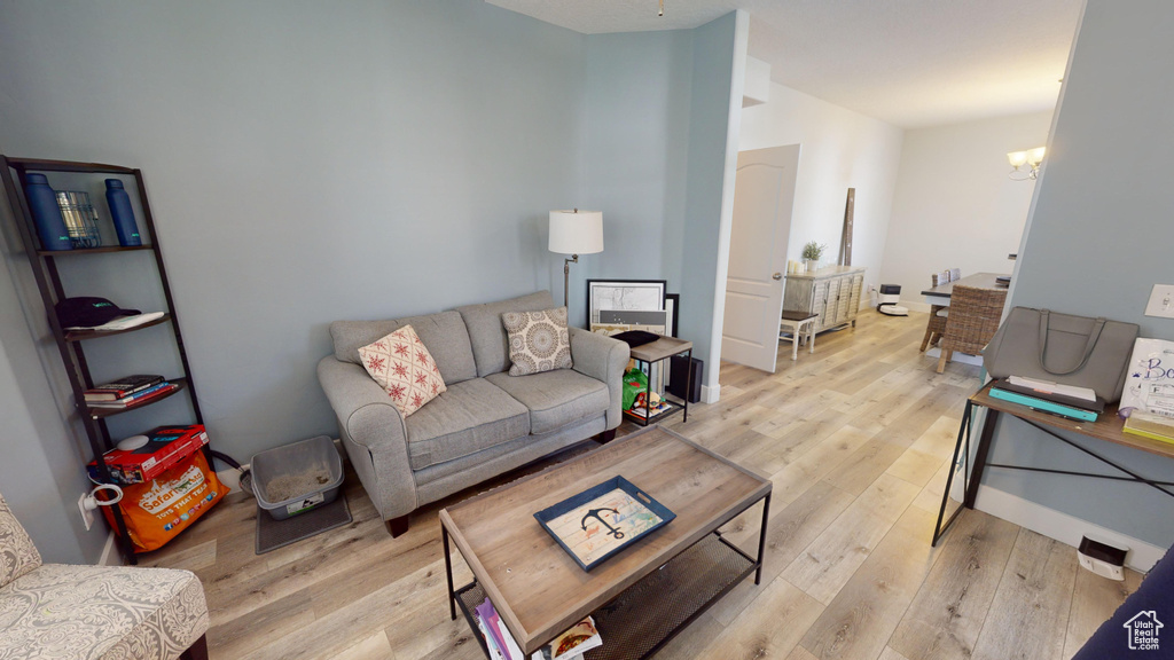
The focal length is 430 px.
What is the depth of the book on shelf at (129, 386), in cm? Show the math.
Edges: (85, 398), (162, 376)
Actual span ~ 33.7 cm
Span in the image = sqrt((162 - 85)**2 + (398 - 376)**2) = 80 px
Depth = focal length * actual span / span in the image = 430 * 33.7 / 80 = 181.1 cm
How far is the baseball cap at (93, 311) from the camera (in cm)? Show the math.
Edges: (55, 311), (140, 312)
Actual span ~ 33.4 cm
Span in the image = sqrt((140 - 55)**2 + (312 - 311)**2) = 85 px
Depth = focal length * actual span / span in the image = 430 * 33.4 / 85 = 169.0 cm
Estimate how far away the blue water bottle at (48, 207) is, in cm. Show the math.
Edges: (34, 172), (58, 251)
Actual span ~ 29.9 cm
Span in the image = sqrt((58 - 34)**2 + (251 - 172)**2) = 83 px
Depth = focal length * actual span / span in the image = 430 * 29.9 / 83 = 154.9 cm
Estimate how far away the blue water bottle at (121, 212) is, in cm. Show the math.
Edges: (112, 178), (132, 246)
Actual span ~ 29.3 cm
Span in the image = sqrt((132 - 112)**2 + (246 - 178)**2) = 71 px
Depth = focal length * actual span / span in the image = 430 * 29.3 / 71 = 177.5 cm
